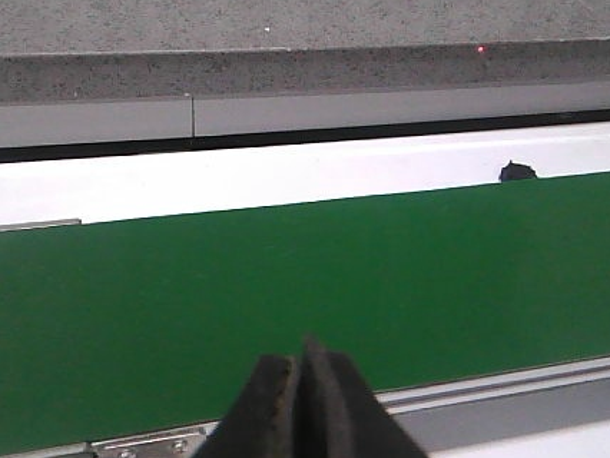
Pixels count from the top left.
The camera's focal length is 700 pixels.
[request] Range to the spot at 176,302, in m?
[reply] Roughly 0.382m.
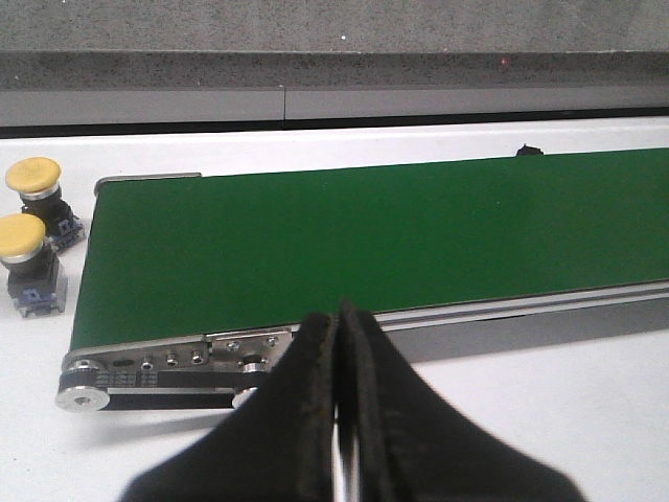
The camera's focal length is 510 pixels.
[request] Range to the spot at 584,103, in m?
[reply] Roughly 0.652m.
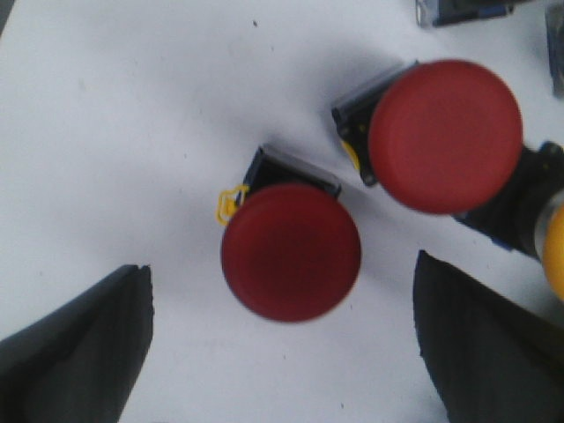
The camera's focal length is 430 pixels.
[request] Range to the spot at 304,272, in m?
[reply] Roughly 0.116m.
